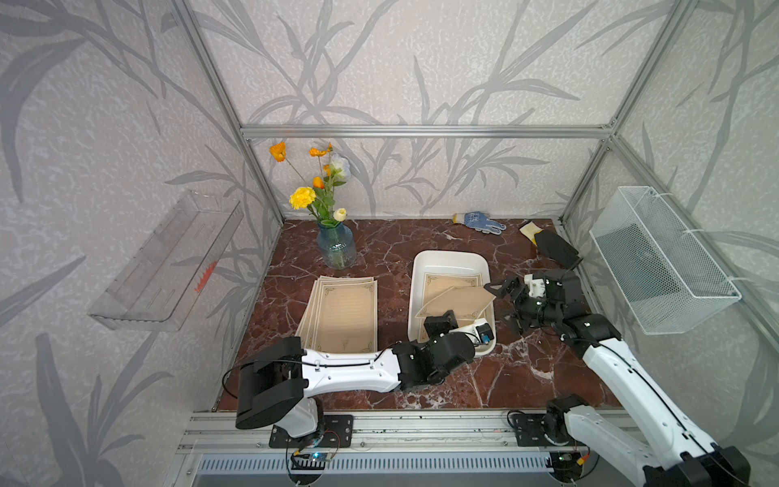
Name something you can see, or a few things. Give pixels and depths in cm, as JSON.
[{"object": "glass vase with flowers", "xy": [337, 247], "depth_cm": 99.7}, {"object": "blue dotted work glove", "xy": [474, 220], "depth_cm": 120.3}, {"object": "white wire mesh basket", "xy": [685, 292], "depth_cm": 59.8}]
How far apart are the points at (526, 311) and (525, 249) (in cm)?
51.5
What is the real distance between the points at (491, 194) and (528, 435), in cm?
81.3
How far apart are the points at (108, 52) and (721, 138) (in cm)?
126.0
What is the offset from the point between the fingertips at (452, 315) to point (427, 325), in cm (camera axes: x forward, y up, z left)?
-8.8, -0.3, 7.2
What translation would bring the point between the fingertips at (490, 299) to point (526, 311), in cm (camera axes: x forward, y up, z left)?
-10.3, -0.9, -5.2
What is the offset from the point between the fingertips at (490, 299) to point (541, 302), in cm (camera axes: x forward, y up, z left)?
-11.9, 1.6, -8.1
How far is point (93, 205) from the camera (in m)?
0.540
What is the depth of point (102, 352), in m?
0.560
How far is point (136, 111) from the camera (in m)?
0.626
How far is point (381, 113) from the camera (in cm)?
94.3
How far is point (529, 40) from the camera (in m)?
0.792
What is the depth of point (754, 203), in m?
0.593
